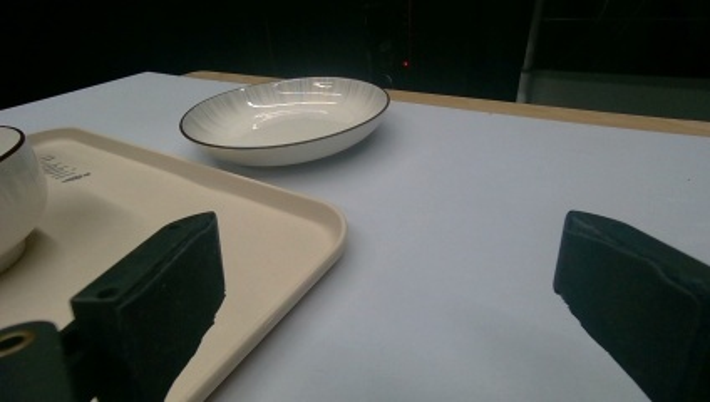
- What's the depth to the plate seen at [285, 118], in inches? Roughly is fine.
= 15
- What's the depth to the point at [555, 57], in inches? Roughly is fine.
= 57
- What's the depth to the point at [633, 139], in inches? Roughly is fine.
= 12
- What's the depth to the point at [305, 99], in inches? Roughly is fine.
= 15
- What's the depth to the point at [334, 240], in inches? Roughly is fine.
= 8
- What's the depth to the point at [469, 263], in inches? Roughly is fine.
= 7
